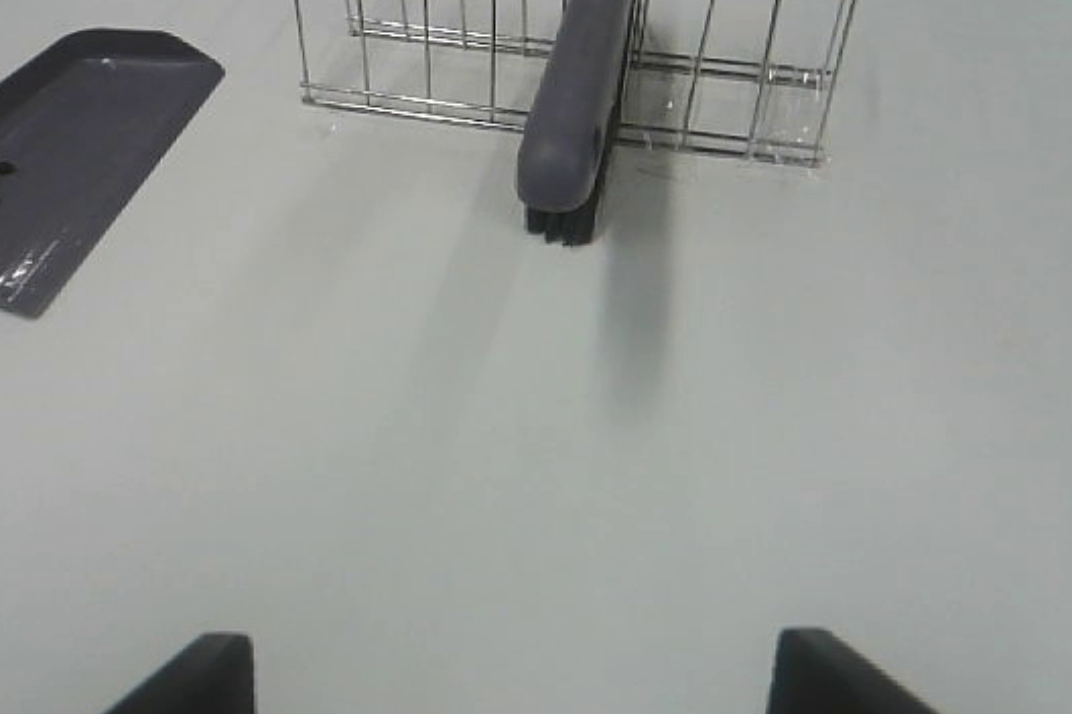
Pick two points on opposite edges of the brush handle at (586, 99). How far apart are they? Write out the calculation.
True size ≈ 2.8 cm
Edges: (541, 84), (612, 108)
Size in pixels = √((612 - 541)² + (108 - 84)²) = 75 px
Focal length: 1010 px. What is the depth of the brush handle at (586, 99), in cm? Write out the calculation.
Distance from the camera = focal length · true size / size in pixels = 1010 · 2.8 / 75 = 37.7 cm
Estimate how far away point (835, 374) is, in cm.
46.8
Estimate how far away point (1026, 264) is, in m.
0.517
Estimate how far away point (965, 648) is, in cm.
38.2
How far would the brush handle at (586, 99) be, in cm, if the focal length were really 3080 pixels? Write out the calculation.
Distance from the camera = focal length · true size / size in pixels = 3080 · 2.8 / 75 = 115.0 cm
